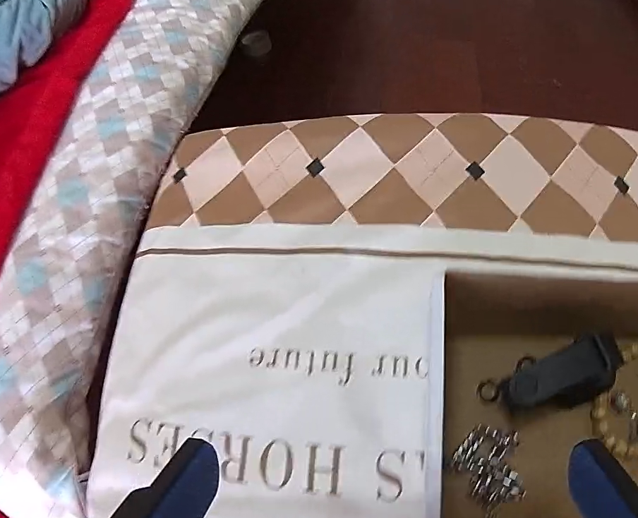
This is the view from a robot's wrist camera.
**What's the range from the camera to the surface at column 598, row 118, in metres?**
Measured from the camera, the surface at column 598, row 118 is 0.911 metres away.

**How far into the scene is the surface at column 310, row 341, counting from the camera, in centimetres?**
From the lens, the surface at column 310, row 341 is about 26.0 centimetres away.

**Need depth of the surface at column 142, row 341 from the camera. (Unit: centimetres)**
In camera coordinates, the surface at column 142, row 341 has a depth of 28.4 centimetres.

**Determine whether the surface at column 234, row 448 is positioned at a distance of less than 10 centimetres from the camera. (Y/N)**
N

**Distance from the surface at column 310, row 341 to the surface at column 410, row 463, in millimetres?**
The Euclidean distance from the surface at column 410, row 463 to the surface at column 310, row 341 measures 93 millimetres.

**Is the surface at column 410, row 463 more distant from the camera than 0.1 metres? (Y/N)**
Y

